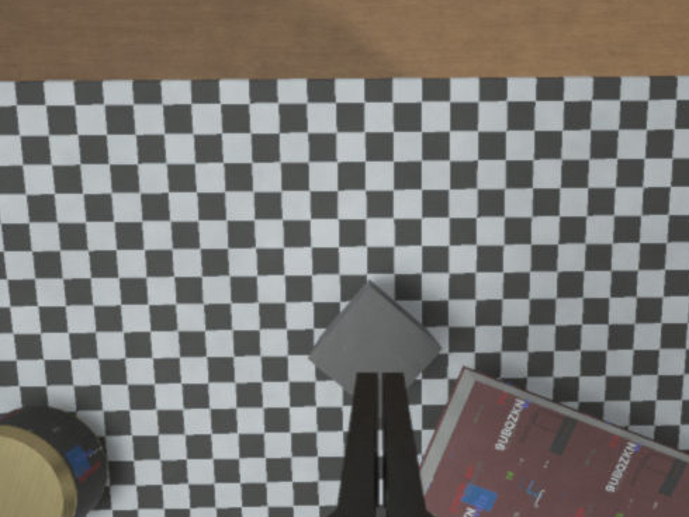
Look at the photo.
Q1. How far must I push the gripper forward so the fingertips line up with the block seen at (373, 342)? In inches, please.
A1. 2.7 inches

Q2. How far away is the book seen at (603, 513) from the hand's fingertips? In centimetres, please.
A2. 20.3 centimetres

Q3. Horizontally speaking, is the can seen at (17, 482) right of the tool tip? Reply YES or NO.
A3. NO

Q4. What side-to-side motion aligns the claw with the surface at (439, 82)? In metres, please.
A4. right 0.036 metres

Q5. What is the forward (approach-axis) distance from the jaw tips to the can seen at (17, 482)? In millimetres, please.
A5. 44 millimetres

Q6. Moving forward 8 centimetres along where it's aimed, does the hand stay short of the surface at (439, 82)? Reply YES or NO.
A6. YES

